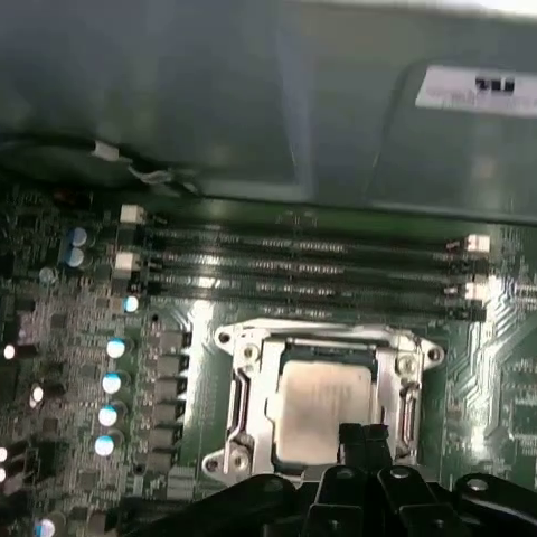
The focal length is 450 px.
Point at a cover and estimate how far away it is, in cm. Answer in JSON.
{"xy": [246, 365], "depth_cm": 19.3}
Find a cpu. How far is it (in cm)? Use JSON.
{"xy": [320, 398], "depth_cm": 18.9}
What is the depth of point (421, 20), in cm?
7.5
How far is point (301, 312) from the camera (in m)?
0.199
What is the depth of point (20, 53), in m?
0.100
